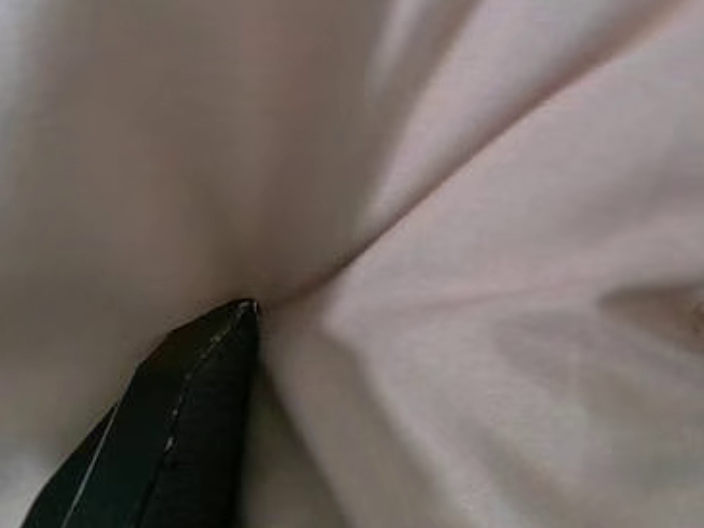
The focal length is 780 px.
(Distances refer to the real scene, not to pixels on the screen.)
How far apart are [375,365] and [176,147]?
35 millimetres

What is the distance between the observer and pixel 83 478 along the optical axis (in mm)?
74

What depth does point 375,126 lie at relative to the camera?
0.095 metres

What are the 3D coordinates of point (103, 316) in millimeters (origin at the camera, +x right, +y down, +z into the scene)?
(-28, 6, 93)

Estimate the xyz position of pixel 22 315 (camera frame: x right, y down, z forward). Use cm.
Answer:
(-3.5, 0.5, 8.7)

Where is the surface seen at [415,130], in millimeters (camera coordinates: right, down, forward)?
(8, -16, 93)

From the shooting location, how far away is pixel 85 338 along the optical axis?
0.093 m

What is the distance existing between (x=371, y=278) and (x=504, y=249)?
1.9cm

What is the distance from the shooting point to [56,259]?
86mm

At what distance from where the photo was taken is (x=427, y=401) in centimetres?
9.2

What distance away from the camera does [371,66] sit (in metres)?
0.091

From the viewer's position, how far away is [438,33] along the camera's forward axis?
0.087 meters

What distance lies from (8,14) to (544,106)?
0.179ft

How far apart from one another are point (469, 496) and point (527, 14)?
5.2 cm

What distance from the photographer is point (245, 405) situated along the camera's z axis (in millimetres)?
99

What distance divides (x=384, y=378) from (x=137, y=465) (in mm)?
32

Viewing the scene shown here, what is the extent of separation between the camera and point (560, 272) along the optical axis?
88 millimetres

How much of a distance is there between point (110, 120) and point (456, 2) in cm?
3.9
